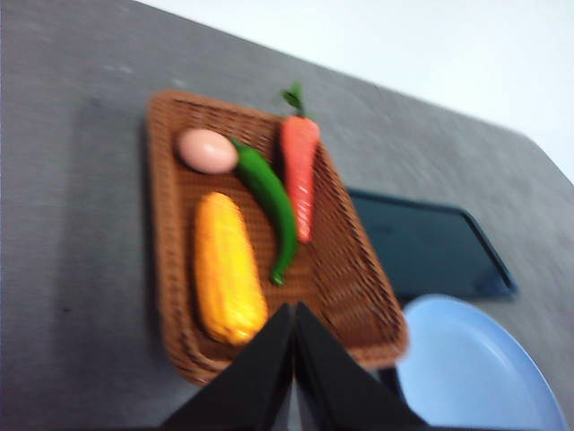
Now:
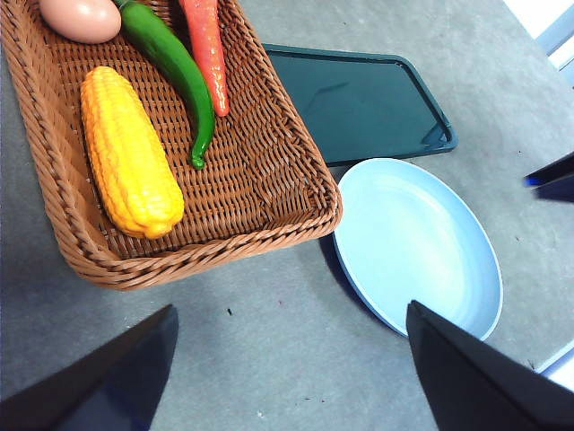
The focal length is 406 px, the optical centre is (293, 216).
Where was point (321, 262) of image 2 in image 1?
hidden
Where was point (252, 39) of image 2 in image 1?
[338, 184]
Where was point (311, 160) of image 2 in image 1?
[382, 291]
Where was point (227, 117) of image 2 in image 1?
[308, 244]
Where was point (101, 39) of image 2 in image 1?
[218, 171]
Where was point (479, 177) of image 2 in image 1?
[543, 333]
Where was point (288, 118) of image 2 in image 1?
[363, 252]
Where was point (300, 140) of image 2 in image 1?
[372, 272]
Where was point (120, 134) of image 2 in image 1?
[225, 248]
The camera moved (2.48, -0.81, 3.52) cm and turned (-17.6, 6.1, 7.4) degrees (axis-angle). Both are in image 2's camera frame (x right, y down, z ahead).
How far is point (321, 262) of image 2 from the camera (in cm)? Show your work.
In image 1: hidden, so can't triangulate
Estimated depth: about 36.4 cm
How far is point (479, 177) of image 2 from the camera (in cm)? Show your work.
In image 1: (543, 333)
Lens distortion: small
Corrected for the turn = (543, 333) rotated by (17.6, -6.1, -7.4) degrees = (485, 175)
Shift in x = 485 - 479 = 6 px, too small to triangulate
Estimated depth: about 55.1 cm
